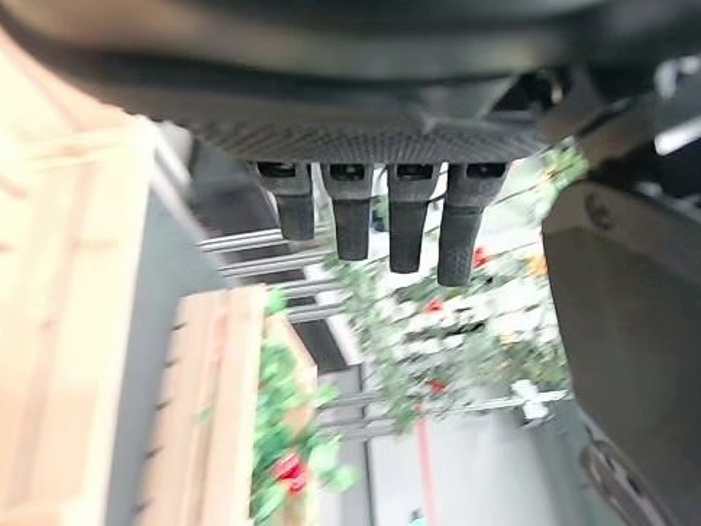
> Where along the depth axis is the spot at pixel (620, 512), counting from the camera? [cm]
About 9.2 cm.
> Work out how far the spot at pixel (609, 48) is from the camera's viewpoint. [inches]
About 2.0 in.
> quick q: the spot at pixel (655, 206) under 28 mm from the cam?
No.
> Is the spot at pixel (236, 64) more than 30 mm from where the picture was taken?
Yes.
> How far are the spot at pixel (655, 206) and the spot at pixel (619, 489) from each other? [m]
About 0.064 m.
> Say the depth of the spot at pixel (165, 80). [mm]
About 55 mm.
